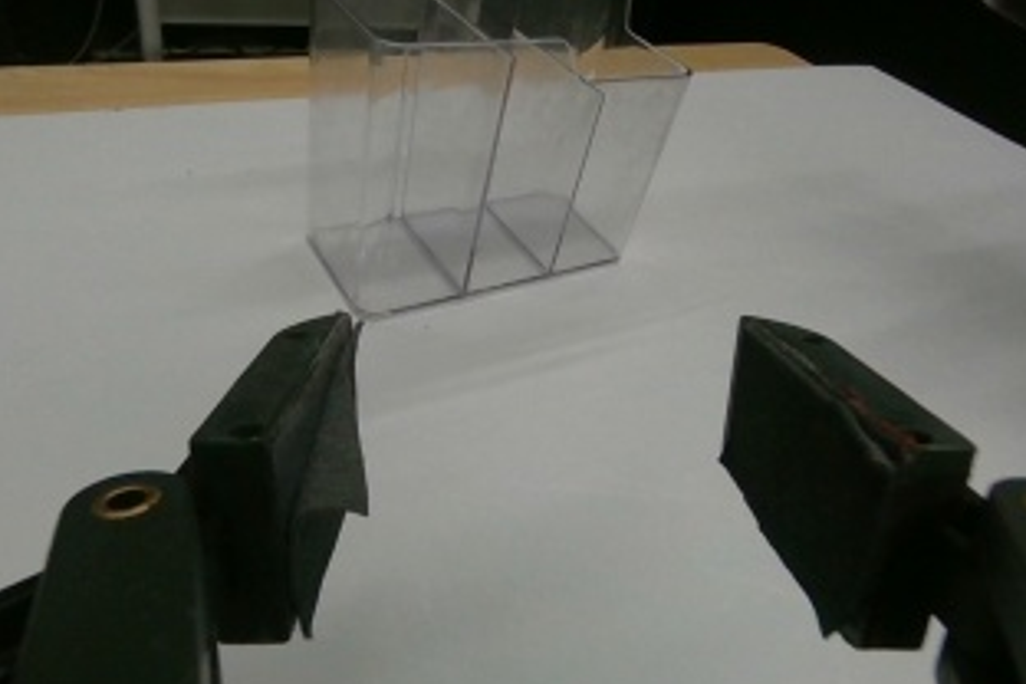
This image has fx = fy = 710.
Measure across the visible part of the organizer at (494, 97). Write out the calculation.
Real size ≈ 13.1 cm
Edge pixels: (310, 143), (662, 143)
Size in pixels = 662 - 310 = 352 px
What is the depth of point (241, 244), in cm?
27.8
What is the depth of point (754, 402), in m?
0.093
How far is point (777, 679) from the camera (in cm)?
18.4
